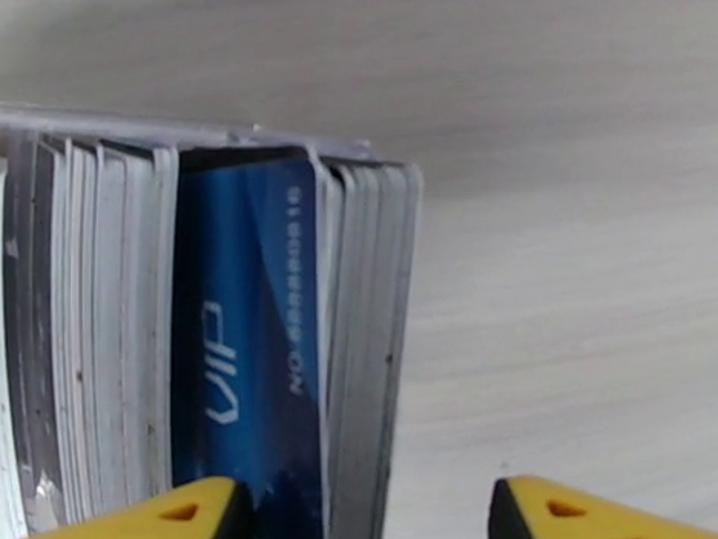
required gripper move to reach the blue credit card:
0.021 m to the left; 0.028 m up; 0.008 m forward
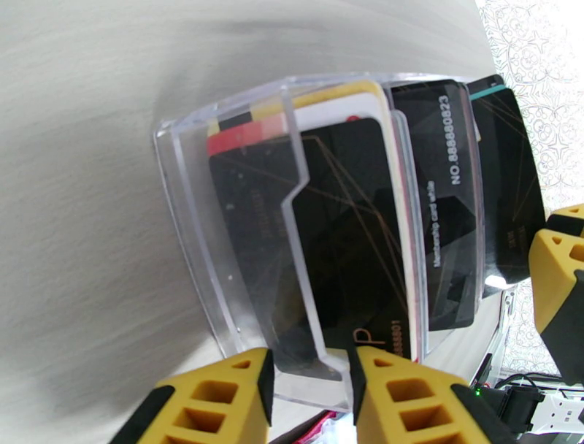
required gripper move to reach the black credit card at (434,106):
0.035 m to the right; 0.077 m up; 0.023 m forward
